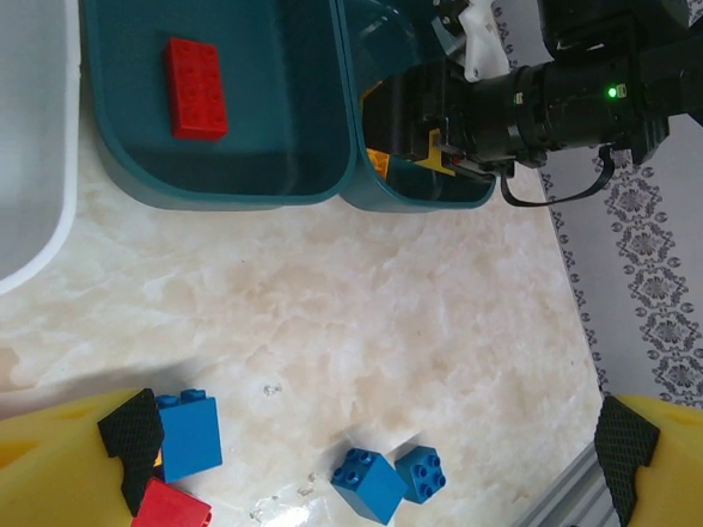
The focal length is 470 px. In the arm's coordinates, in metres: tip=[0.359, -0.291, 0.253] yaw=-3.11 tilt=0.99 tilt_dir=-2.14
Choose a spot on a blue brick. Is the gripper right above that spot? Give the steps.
Blue brick: pixel (419, 467)
Spot straight below the gripper: (105, 399)
Gap right in the image ≈ 0.223 m
Gap up in the image ≈ -0.052 m
Image right, in the arm's axes = (cos(yaw), sin(yaw)) = (cos(-3.11), sin(-3.11)) = (-1.000, -0.032)
Image up, in the arm's axes = (-sin(yaw), cos(yaw)) = (0.032, -1.000)
Move = gap right * image right + gap up * image up = 0.223 * (-1.000, -0.032) + (-0.052) * (0.032, -1.000) = (-0.225, 0.045) m
Goal = tip + move = (0.359, -0.291) + (-0.225, 0.045) = (0.134, -0.246) m
Length of the move = sqrt((-0.225)^2 + 0.045^2) = 0.229 m
Lined up (within 0.02 m)? 0.229 >= 0.02, so no
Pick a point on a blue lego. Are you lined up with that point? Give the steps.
Blue lego: pixel (367, 482)
Spot straight below the gripper: (105, 399)
Gap right in the image ≈ 0.164 m
Gap up in the image ≈ -0.055 m
Image right, in the arm's axes = (cos(yaw), sin(yaw)) = (cos(-3.11), sin(-3.11)) = (-1.000, -0.032)
Image up, in the arm's axes = (-sin(yaw), cos(yaw)) = (0.032, -1.000)
Move = gap right * image right + gap up * image up = 0.164 * (-1.000, -0.032) + (-0.055) * (0.032, -1.000) = (-0.166, 0.050) m
Goal = tip + move = (0.359, -0.291) + (-0.166, 0.050) = (0.193, -0.241) m
Length of the move = sqrt((-0.166)^2 + 0.050^2) = 0.173 m
Lined up (within 0.02 m)? 0.173 >= 0.02, so no
